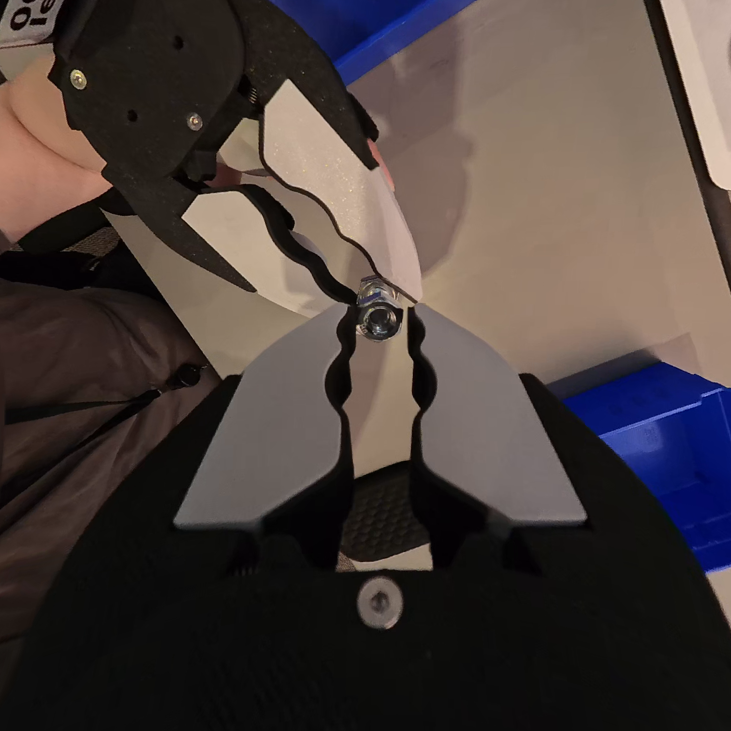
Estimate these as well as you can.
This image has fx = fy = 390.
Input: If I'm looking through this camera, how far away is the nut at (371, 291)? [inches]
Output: 6.0 in
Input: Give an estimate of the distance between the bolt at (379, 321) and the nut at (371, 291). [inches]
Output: 0.7 in
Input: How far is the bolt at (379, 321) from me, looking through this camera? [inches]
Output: 5.5 in
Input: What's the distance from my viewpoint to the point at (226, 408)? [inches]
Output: 3.5 in
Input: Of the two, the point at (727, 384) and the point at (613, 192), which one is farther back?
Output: The point at (727, 384)
